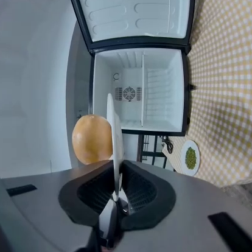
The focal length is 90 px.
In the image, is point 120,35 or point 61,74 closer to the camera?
point 120,35

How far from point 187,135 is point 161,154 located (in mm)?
983

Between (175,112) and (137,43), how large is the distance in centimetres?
37.1

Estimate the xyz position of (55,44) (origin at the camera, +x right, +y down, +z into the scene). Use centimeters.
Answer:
(-137.1, -159.2, 109.7)

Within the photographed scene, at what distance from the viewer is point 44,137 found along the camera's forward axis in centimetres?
153.5

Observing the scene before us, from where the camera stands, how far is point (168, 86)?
0.529 m

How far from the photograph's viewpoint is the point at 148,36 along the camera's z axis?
267 mm

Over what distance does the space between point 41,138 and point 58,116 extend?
2.633ft

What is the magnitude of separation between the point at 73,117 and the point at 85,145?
1.683 meters

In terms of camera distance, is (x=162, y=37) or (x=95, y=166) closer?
(x=95, y=166)

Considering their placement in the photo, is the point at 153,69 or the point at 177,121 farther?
the point at 153,69

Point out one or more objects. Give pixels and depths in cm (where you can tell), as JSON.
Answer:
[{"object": "plate", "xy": [114, 140]}, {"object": "bun", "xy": [92, 139], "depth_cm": 11.2}]

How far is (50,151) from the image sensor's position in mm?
1582

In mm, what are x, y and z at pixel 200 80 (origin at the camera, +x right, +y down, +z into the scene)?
(297, -169, 284)

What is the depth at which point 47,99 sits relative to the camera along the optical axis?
4.412ft

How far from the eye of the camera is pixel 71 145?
5.004 feet

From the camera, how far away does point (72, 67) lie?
4.153 feet

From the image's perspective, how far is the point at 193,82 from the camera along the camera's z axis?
1.103ft
